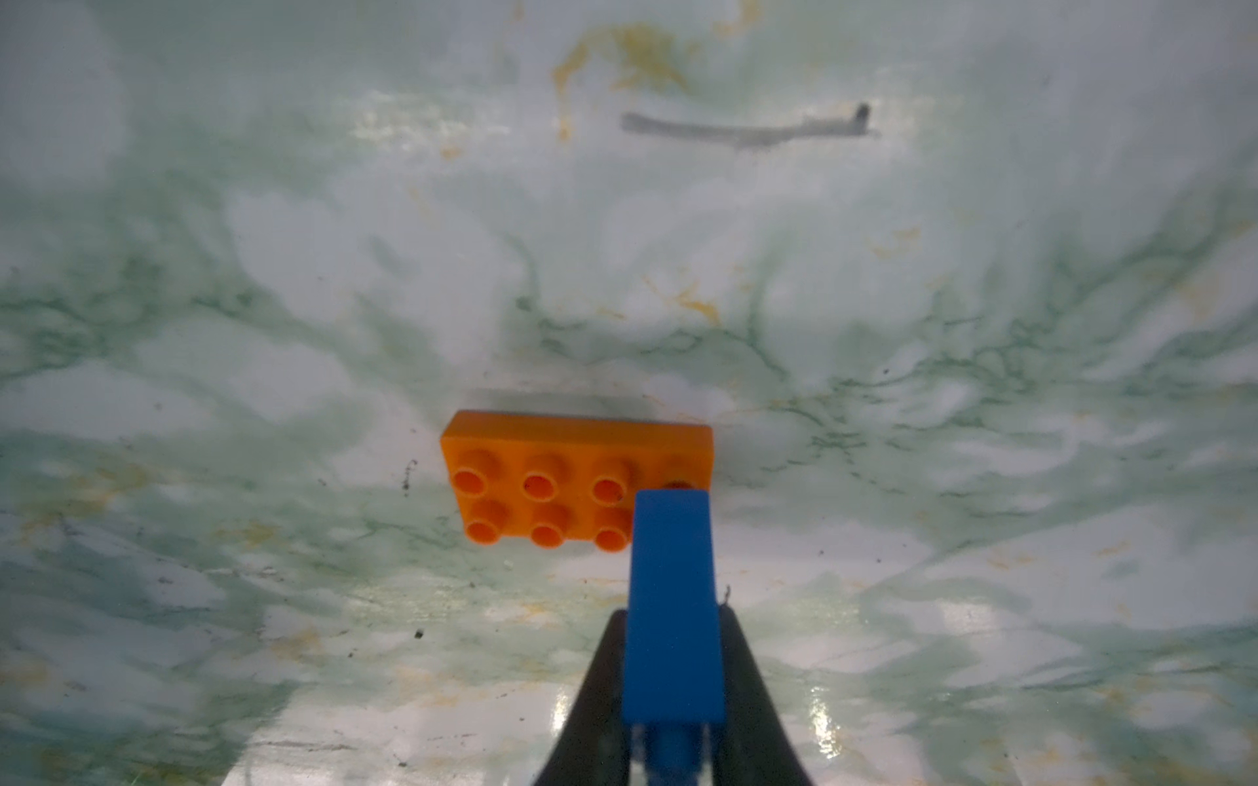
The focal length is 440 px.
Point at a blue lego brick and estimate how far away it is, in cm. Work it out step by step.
Position in the image: (674, 598)
Opposite edges: (626, 636), (720, 636)
Span in pixels = 720 - 626 = 94 px
Actual span ≈ 1.5 cm
Distance from the camera = focal length * actual span / span in pixels = 440 * 1.5 / 94 = 7.0 cm
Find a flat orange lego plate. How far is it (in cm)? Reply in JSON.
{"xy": [544, 475], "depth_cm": 9.6}
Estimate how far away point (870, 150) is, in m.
0.077
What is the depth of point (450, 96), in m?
0.074
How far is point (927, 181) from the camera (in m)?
0.079
